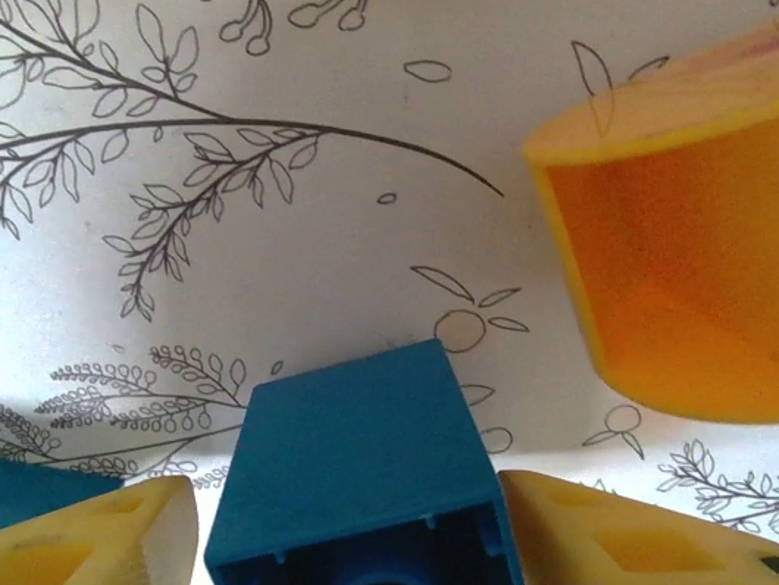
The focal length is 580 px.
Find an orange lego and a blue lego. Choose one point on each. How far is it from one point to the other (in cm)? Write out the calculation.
Orange lego: at (687, 284), depth ≈ 7.6 cm
Blue lego: at (371, 504), depth ≈ 6.8 cm
Gap across the image ≈ 5.0 cm
Depth gap = 7.6 − 6.8 = 0.8 cm
Distance = √(gap across the image² + depth gap²) = √(5.0² + 0.8²) = 5.1 cm
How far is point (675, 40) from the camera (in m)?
0.083
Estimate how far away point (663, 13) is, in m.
0.082
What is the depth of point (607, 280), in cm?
7.8
